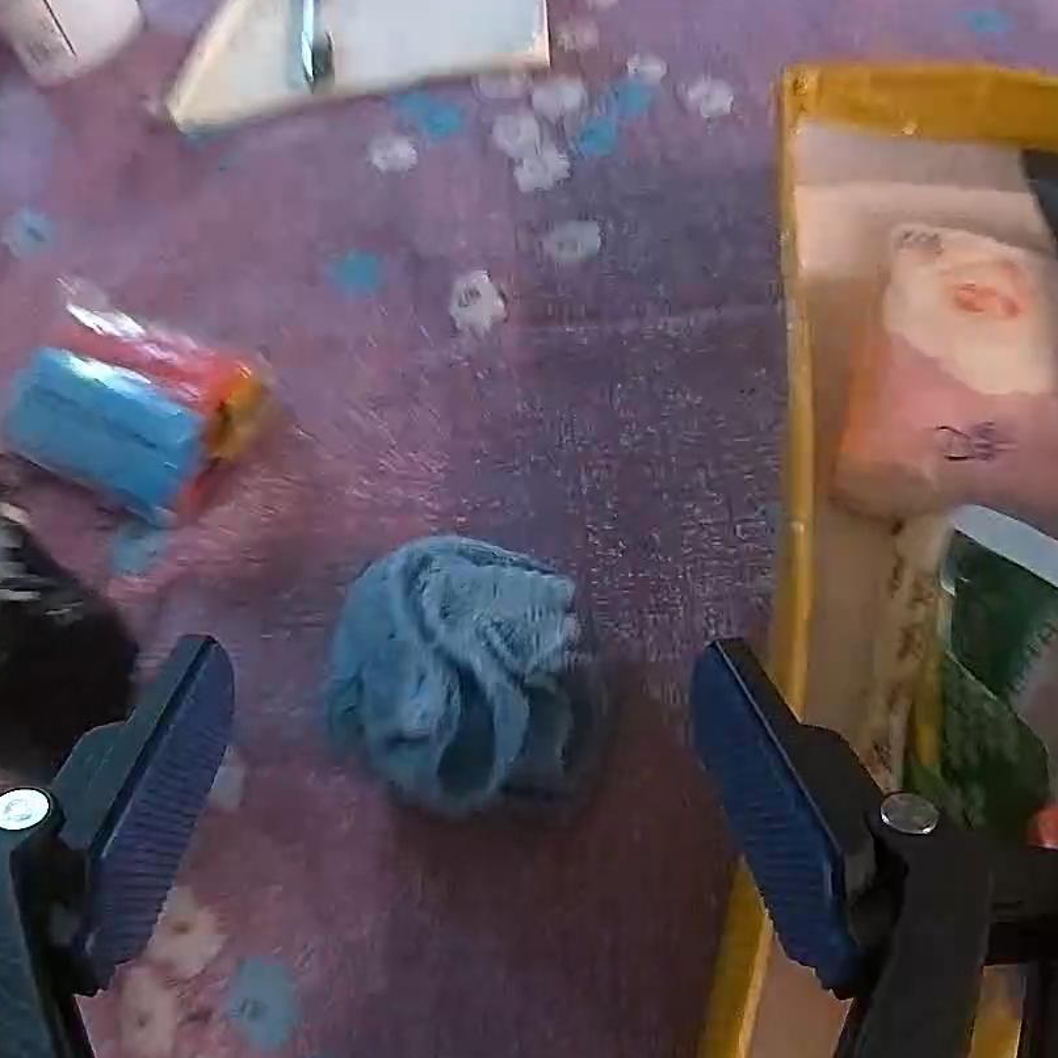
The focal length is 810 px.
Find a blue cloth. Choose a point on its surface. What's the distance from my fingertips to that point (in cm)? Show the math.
Where the fingertips would meet: pixel (464, 655), depth ≈ 12.9 cm
Blue cloth: pixel (460, 674), depth ≈ 13.3 cm
Ahead = object depth - fingertip depth = 13.3 - 12.9 = 0.4 cm
Right of the fingertips ≈ -0.1 cm
Down from the fingertips ≈ 0.4 cm
Distance = √(ahead² + right² + down²) = √(0.4² + (-0.1)² + 0.4²) = 0.6 cm
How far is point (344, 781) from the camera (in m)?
0.161
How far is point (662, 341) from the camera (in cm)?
20.9
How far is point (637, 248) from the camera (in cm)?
23.1
